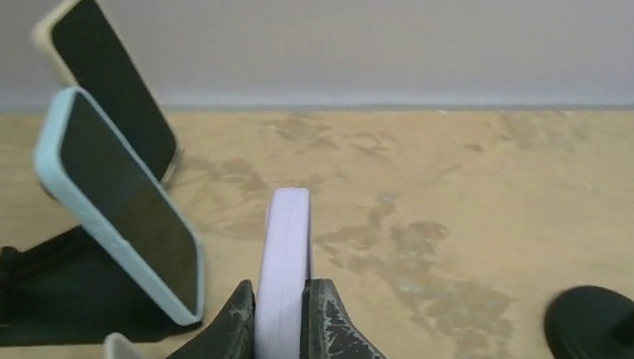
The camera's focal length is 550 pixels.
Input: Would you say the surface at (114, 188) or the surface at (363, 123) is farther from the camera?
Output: The surface at (363, 123)
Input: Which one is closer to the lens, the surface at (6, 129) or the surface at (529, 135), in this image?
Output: The surface at (6, 129)
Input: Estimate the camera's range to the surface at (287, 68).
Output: Around 59.2 cm
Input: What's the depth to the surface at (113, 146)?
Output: Around 31.2 cm
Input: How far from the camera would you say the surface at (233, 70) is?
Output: Around 57.2 cm
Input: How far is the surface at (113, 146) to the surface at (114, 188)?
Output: Around 3.2 cm
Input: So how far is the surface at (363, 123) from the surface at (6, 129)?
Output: Around 34.6 cm
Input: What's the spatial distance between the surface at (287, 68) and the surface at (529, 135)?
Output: Around 30.7 cm
